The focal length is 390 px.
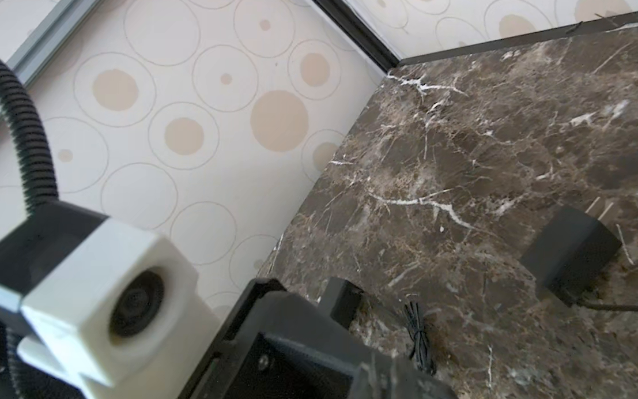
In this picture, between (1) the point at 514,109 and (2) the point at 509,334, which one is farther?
(1) the point at 514,109

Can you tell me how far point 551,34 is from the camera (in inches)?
15.11

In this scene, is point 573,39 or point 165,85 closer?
point 573,39

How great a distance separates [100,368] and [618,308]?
0.24m

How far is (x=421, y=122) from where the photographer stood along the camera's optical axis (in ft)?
1.61

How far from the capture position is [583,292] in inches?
8.75

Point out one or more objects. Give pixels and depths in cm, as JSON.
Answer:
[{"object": "black power adapter", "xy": [572, 252], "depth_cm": 21.2}]

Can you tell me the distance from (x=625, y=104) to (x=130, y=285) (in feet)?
1.06

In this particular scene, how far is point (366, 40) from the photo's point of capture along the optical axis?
0.71m

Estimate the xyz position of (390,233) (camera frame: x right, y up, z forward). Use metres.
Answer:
(0.082, -0.034, 0.428)

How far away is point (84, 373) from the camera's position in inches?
4.70

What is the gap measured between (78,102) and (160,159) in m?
0.13

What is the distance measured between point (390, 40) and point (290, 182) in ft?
1.02

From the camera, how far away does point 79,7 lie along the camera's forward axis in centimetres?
58.0

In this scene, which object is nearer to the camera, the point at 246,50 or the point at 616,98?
the point at 616,98

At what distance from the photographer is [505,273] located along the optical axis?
278 mm

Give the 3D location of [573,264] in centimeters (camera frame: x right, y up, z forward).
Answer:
(15.0, -3.6, 21.1)

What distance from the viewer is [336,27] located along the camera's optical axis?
28.00 inches
